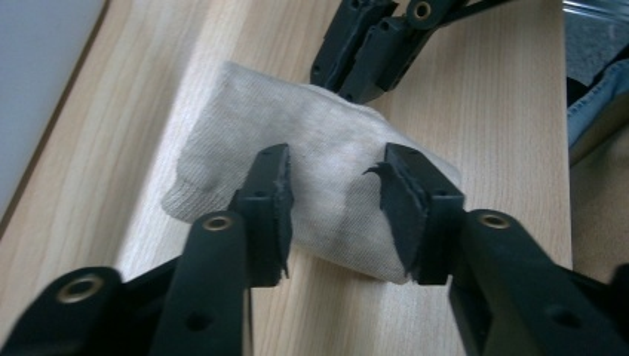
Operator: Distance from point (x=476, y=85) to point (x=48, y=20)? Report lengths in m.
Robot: around 0.179 m
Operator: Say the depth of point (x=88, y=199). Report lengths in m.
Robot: around 0.126 m
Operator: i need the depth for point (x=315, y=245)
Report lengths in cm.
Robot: around 9.9 cm
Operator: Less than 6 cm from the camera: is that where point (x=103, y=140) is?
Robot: no
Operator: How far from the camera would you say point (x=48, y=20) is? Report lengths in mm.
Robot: around 119 mm
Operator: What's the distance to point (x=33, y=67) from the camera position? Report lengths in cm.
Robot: around 11.7 cm
